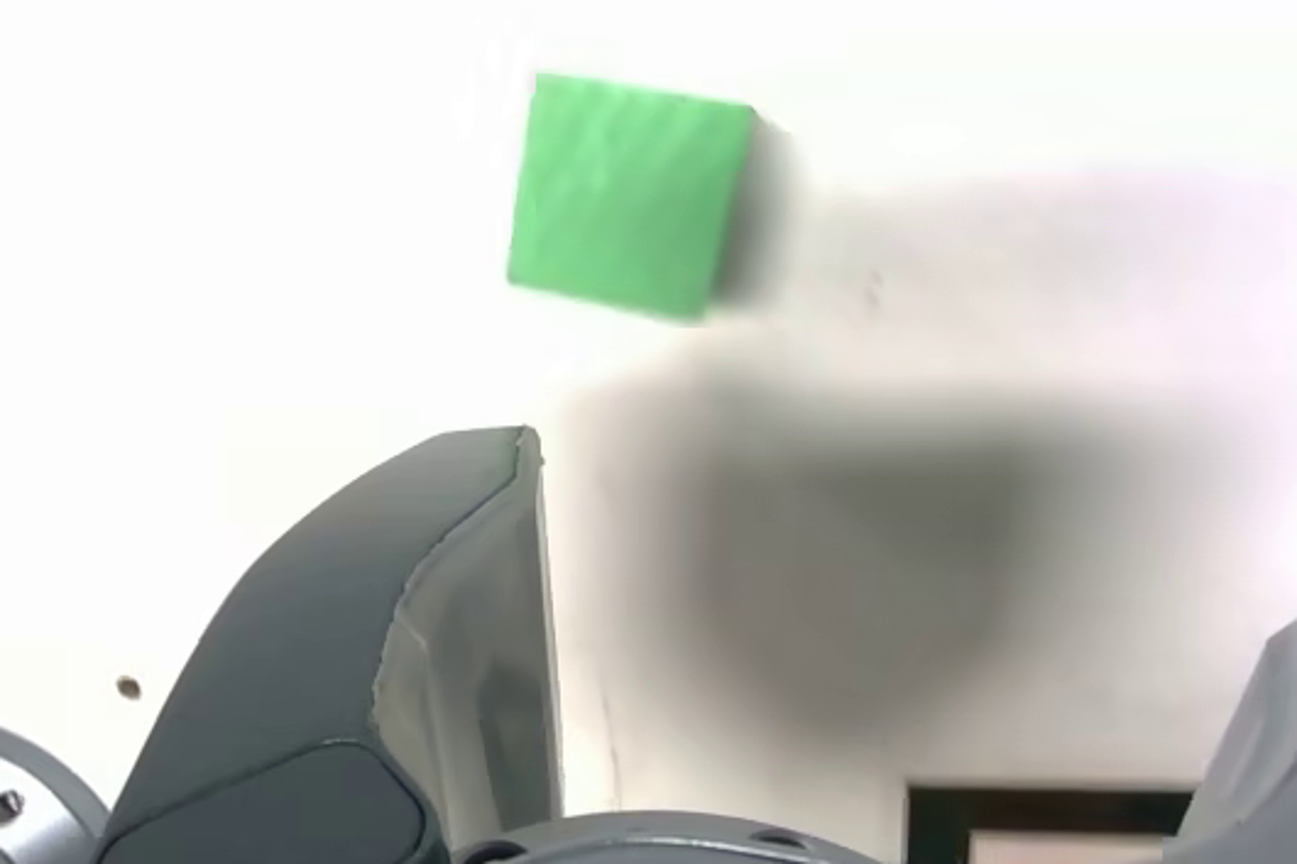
Can I get the width of the green cube in inches?
=> 1.5 inches
